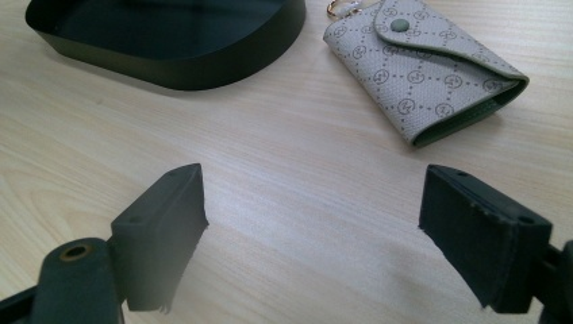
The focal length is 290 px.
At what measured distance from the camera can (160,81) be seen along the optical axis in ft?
0.722

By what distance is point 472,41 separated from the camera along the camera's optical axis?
15.5 cm

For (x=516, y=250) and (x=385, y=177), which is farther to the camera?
(x=385, y=177)

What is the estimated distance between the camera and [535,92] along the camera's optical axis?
0.160 meters

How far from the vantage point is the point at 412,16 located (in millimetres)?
172

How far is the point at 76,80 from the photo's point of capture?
0.257 meters

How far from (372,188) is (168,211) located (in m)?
0.108

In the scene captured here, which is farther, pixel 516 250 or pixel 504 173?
pixel 504 173

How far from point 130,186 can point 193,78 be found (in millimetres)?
84

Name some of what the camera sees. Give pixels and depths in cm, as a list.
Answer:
- pouch [419,73]: 15.5 cm

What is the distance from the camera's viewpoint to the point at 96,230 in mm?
171

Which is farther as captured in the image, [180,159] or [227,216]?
[180,159]

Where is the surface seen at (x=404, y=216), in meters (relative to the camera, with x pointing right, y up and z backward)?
(0.057, -0.026, -0.140)

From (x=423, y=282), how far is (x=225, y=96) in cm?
16.4

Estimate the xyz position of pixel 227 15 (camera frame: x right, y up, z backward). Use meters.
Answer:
(-0.051, 0.127, -0.254)

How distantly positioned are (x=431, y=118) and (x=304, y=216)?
0.260 ft

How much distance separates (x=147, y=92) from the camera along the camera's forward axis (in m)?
0.227

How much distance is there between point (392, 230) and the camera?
0.453ft
